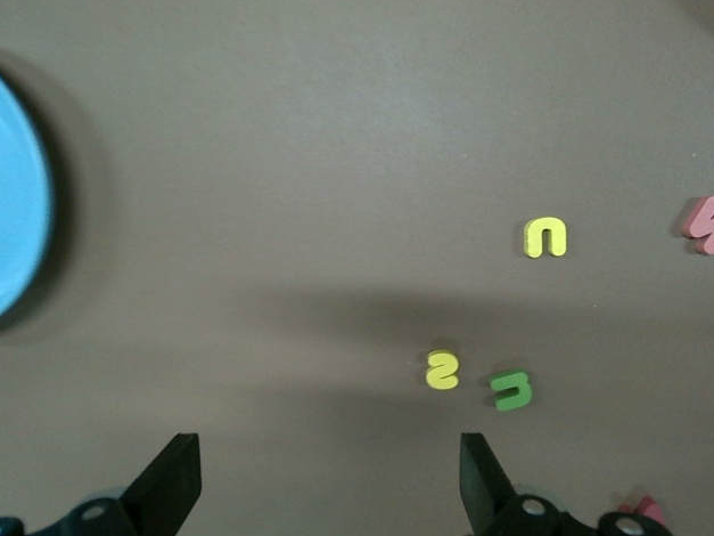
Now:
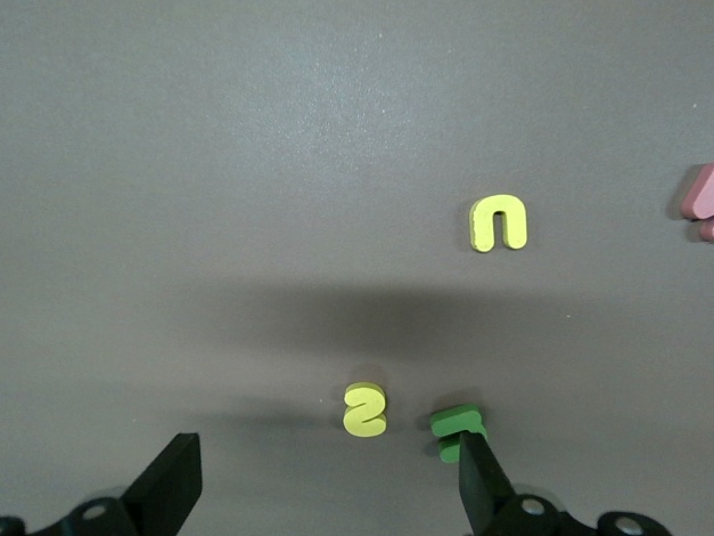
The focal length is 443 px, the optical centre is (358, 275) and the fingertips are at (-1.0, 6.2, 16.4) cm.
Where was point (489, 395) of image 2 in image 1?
[533, 362]
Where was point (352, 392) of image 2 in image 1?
[433, 356]
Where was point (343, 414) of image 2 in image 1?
[426, 372]
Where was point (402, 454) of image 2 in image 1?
[468, 403]
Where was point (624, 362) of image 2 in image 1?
[636, 343]
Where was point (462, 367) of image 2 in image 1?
[515, 341]
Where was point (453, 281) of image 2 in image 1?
[510, 278]
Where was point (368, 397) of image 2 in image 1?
[445, 360]
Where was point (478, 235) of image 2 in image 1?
[531, 245]
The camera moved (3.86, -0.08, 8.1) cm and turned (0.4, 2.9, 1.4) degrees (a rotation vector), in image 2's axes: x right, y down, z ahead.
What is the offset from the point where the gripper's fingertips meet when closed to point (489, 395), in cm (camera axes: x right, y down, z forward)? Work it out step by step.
Match in image 1: (533, 362)
Lens distortion: small
With the camera's turn undone = (533, 362) rotated by (-0.4, -2.9, -1.4) degrees = (510, 360)
Shift in y = 360 - 395 = -35 px
Pixels from centre = 360 - 275 = 85 px
Depth = (focal length * move down - pixels from centre * move ahead) / shift = (443 * (-0.08) - 85 * 8.1) / (-35) = (-35.44 - 688.5) / (-35) = -723.94 / (-35) = 20.7 cm
Right of the camera = (x - centre x) * depth / focal length = (489 - 358) * 20.7 / 443 = 6.1 cm
Down from the camera = (y - centre y) * depth / focal length = (395 - 275) * 20.7 / 443 = 5.6 cm
Offset = (right, down, depth) - fingertips = (6.1, 5.6, 20.7) - (-1.0, 6.2, 16.4) = (7.1, -0.6, 4.3) cm
Between the fingers? no
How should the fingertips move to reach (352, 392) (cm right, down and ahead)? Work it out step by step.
Match in image 1: (433, 356)
Lens distortion: small
With the camera's turn undone = (433, 356) rotated by (-0.4, -2.9, -1.4) degrees = (412, 357)
Shift in x = 412 - 352 = 60 px
Pixels from centre = 412 - 358 = 54 px
Depth = (focal length * move right - pixels from centre * move ahead) / shift = (443 * 3.86 - 54 * 8.1) / 60 = (1709.98 - 437.4) / 60 = 1272.58 / 60 = 21.2 cm
Right of the camera = (x - centre x) * depth / focal length = (352 - 358) * 21.2 / 443 = -0.3 cm
Down from the camera = (y - centre y) * depth / focal length = (392 - 275) * 21.2 / 443 = 5.6 cm
Offset = (right, down, depth) - fingertips = (-0.3, 5.6, 21.2) - (-1.0, 6.2, 16.4) = (0.7, -0.6, 4.8) cm
Between the fingers? no
